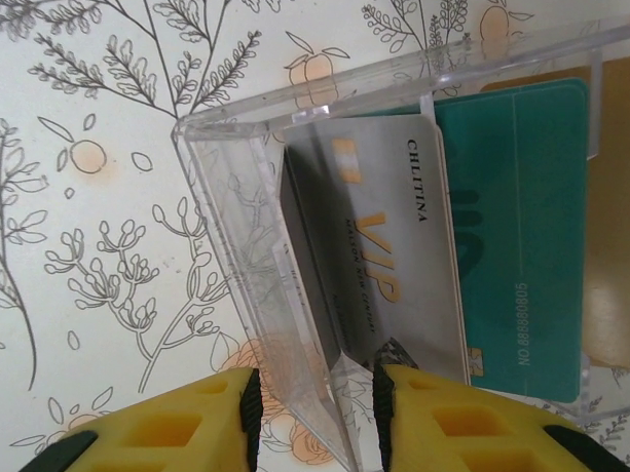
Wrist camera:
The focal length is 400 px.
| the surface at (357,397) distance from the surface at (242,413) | 9.3 cm |
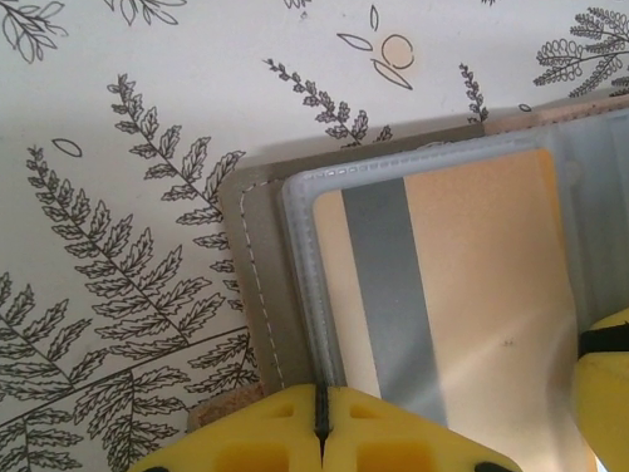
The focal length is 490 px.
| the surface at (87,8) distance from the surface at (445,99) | 7.3 cm |
